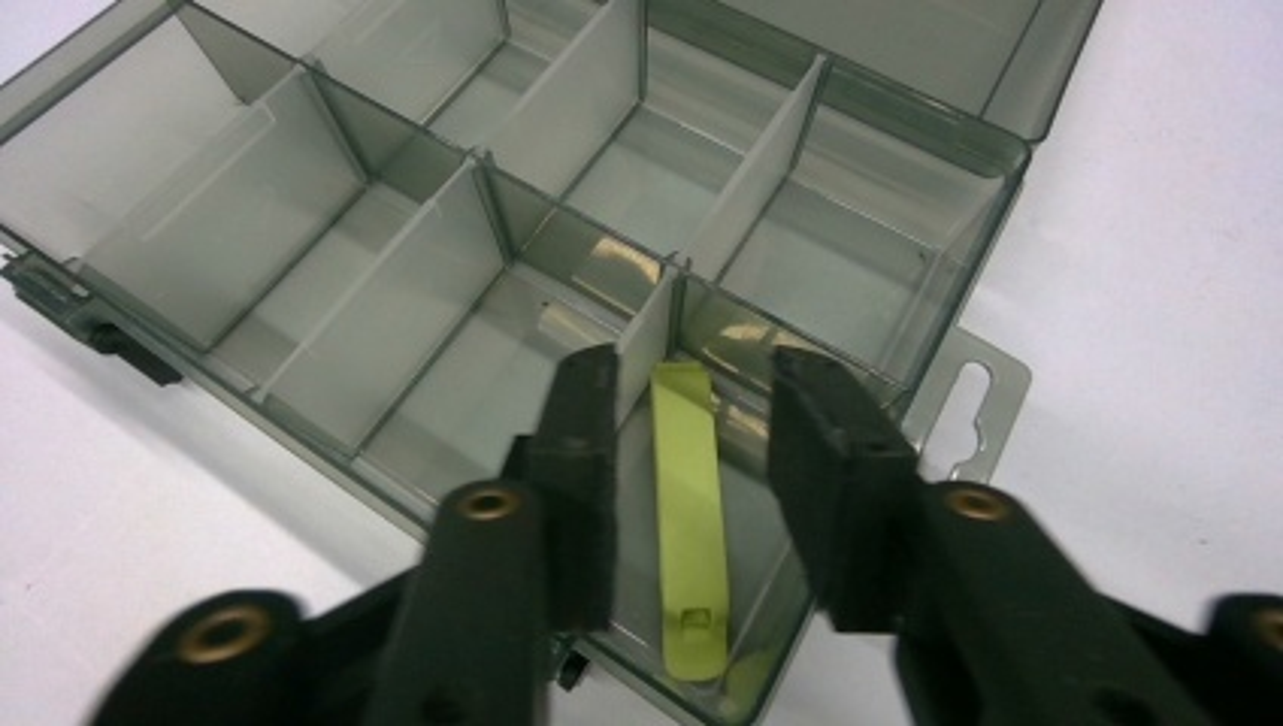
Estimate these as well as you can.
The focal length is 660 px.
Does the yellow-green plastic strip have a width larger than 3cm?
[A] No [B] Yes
[A] No
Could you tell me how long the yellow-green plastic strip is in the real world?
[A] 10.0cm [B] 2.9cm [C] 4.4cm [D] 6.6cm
[D] 6.6cm
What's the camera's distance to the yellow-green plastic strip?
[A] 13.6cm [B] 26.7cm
[A] 13.6cm
